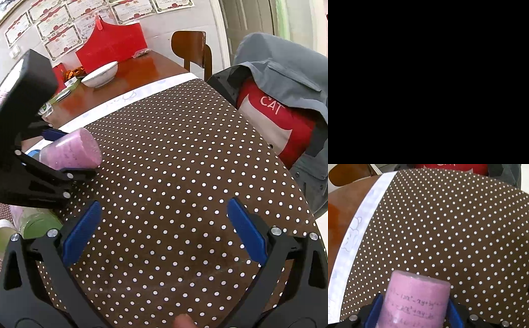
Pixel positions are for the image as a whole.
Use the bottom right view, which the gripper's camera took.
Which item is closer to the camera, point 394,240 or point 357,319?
point 357,319

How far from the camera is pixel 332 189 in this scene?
25.62 inches

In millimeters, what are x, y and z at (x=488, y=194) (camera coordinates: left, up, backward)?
(-104, 90, -165)

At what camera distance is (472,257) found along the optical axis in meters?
0.144

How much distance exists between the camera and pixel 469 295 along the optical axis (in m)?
0.129

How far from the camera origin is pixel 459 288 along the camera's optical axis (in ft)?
0.444

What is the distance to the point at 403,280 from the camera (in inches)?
3.29

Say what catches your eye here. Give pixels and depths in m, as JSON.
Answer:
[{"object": "dotted desk", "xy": [449, 222], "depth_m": 0.167}, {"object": "pink cup", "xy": [413, 314], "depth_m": 0.072}]

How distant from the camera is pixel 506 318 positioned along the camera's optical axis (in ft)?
0.346

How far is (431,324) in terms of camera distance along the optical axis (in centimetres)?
7.5

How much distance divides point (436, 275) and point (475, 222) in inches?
3.67

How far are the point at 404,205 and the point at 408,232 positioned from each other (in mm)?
59

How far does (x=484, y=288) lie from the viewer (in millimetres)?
128

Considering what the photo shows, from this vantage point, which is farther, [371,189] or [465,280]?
[371,189]

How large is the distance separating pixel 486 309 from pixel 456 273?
0.206 ft

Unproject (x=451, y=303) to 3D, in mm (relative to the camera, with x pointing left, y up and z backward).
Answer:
(-21, -49, -93)

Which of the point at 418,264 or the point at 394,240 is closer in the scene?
the point at 418,264

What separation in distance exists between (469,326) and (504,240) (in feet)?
0.406
